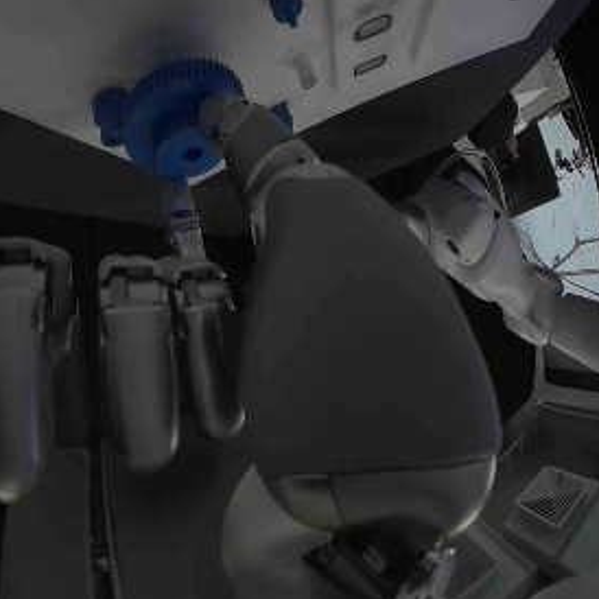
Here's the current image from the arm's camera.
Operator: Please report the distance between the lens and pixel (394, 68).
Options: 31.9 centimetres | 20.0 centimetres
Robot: 20.0 centimetres
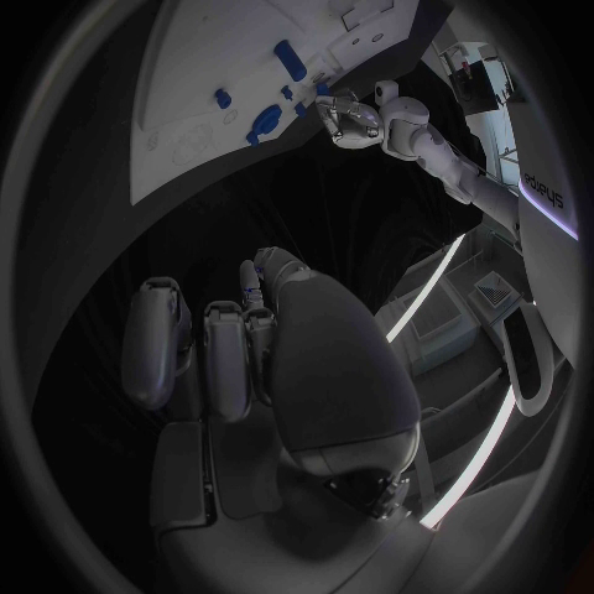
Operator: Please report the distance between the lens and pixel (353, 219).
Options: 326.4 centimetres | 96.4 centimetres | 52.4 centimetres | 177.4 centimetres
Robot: 96.4 centimetres
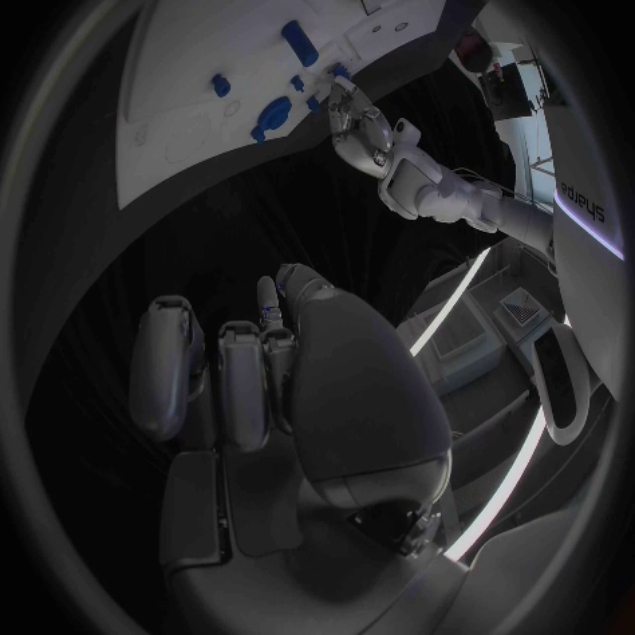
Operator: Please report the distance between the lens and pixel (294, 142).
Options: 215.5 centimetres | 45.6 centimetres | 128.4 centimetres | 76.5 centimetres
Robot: 45.6 centimetres
